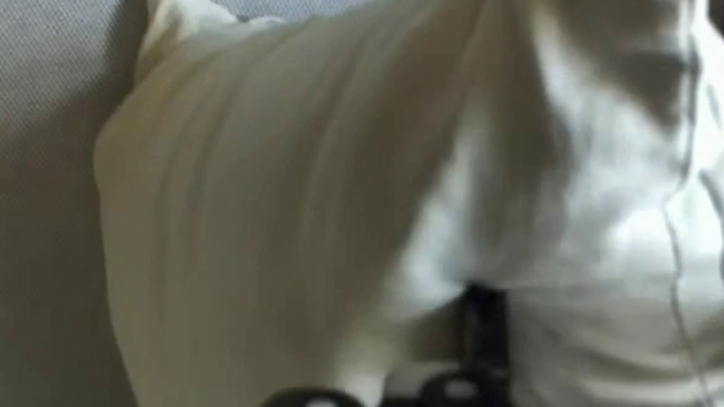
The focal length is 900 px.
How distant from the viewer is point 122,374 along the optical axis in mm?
357

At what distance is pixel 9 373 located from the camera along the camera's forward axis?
34.1 cm

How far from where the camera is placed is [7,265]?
0.33 m

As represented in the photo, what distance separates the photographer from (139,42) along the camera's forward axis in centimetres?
31.9

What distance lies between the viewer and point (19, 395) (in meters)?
0.34

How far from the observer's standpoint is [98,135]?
0.32 meters

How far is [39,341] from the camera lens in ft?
1.12

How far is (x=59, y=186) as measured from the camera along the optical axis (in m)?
0.33
